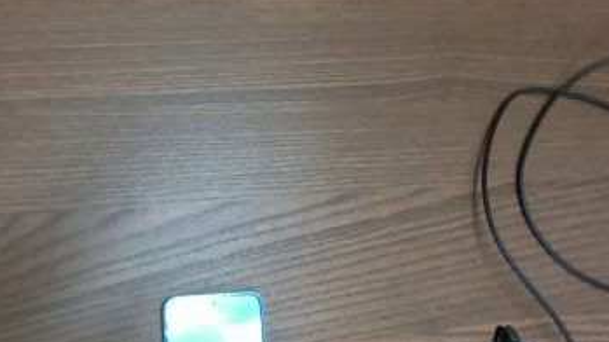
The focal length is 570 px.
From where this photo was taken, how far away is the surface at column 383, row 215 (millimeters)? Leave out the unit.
500
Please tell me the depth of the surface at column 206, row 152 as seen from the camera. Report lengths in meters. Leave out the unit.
0.46
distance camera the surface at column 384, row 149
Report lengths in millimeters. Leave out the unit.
515
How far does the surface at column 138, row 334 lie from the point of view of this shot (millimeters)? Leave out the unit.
410
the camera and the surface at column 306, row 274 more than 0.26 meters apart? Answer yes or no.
yes
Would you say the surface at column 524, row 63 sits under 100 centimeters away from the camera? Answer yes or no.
yes
